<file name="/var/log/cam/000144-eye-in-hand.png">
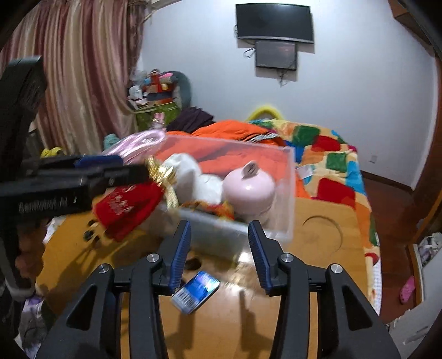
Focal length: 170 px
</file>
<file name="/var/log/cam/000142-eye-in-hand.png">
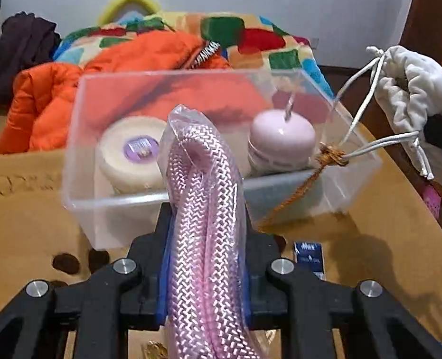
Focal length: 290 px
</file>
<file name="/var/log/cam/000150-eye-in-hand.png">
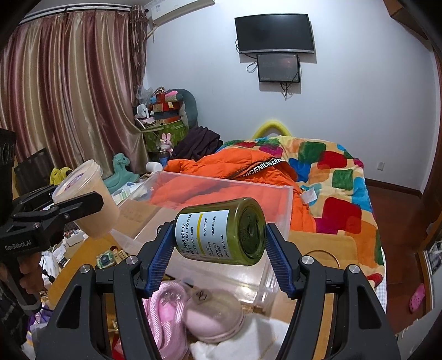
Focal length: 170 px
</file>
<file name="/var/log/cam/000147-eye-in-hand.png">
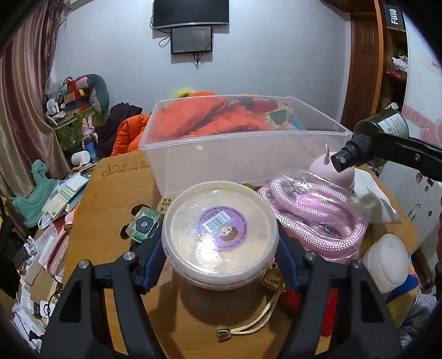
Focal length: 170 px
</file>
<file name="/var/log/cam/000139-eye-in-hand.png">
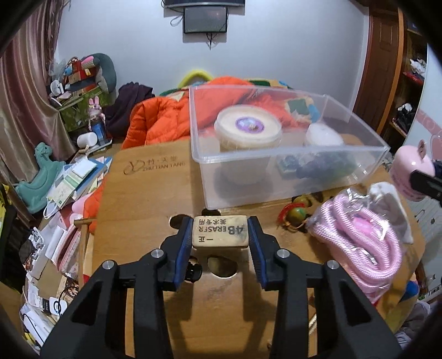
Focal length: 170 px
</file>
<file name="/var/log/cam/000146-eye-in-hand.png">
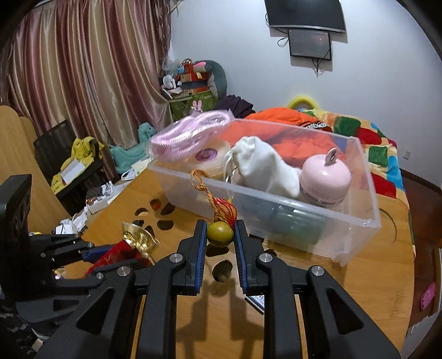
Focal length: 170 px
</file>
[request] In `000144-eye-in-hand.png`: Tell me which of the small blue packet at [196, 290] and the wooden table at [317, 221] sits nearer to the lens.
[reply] small blue packet
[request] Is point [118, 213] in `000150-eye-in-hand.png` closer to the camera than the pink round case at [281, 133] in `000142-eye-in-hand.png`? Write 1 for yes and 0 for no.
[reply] 1
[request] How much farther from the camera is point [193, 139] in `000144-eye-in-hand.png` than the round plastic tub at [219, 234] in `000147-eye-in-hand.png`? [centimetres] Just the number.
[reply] 19.4
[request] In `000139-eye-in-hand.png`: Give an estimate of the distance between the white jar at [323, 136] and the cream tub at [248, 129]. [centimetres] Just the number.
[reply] 15.0
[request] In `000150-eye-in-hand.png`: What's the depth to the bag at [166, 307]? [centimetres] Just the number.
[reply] 15.4
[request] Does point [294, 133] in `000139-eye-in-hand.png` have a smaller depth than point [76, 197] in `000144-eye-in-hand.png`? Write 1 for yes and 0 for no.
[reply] 0
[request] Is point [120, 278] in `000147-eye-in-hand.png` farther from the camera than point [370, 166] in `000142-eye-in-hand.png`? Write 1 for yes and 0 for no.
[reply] 0
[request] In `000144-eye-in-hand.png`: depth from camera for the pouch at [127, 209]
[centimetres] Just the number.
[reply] 13.7
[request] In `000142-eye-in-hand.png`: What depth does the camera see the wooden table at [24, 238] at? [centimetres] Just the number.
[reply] 21.2
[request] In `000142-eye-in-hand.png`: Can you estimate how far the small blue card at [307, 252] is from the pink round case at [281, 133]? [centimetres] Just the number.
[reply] 10.7
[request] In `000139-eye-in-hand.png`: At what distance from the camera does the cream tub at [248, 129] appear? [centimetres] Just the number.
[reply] 15.3
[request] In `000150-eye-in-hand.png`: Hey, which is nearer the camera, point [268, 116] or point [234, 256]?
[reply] point [234, 256]
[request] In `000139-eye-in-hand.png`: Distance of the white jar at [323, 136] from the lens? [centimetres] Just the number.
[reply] 22.1
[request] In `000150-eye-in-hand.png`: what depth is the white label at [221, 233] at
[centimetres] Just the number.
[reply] 8.6
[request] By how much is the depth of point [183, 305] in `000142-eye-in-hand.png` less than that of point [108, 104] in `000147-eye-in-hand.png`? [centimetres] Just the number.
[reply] 123.9
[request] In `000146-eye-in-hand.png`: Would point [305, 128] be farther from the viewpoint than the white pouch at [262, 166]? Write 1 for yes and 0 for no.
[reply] 1
